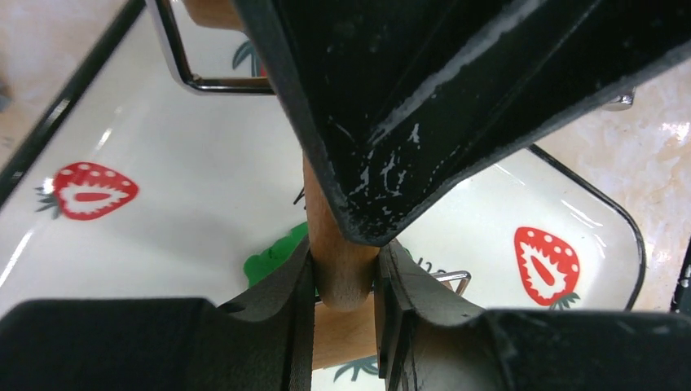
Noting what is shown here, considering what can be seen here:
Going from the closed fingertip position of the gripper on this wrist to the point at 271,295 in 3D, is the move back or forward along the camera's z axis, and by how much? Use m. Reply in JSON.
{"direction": "back", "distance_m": 0.066}

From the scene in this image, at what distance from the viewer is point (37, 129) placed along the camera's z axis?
0.579ft

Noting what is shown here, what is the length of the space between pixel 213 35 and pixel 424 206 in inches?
7.08

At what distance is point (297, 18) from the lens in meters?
0.046

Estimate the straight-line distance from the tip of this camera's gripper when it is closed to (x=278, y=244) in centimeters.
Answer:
6.6

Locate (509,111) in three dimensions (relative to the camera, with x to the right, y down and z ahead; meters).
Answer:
(0.027, -0.015, 0.061)

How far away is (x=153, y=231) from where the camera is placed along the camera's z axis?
19.0cm

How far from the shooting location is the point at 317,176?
69 millimetres

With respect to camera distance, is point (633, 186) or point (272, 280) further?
point (633, 186)

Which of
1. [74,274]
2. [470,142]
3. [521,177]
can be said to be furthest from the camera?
[521,177]

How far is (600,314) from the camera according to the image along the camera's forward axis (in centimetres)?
3.4

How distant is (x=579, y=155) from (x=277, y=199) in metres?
0.215

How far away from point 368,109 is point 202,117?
0.166 meters

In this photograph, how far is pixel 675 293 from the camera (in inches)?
10.45

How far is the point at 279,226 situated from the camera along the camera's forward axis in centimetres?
20.4

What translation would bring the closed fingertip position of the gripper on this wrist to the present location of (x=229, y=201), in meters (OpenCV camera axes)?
(-0.069, -0.016, 0.049)

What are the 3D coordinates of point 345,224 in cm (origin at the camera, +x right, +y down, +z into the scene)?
(-0.1, 0.7, 8.0)

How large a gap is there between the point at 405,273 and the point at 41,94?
20.9 cm

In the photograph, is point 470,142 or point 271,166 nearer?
point 470,142

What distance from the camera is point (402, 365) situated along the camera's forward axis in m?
0.079

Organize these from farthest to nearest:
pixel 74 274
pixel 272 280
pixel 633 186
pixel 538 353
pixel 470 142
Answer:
1. pixel 633 186
2. pixel 74 274
3. pixel 272 280
4. pixel 470 142
5. pixel 538 353

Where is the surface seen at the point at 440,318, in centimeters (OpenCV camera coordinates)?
(1.7, 2.4, 6.8)

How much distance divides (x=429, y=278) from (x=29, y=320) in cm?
8.6

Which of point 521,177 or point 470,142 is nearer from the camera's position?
point 470,142

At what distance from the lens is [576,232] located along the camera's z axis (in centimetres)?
24.8

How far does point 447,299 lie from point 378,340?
0.166 feet

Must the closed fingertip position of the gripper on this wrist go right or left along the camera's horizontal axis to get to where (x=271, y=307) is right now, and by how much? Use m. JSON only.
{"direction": "left", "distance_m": 0.017}
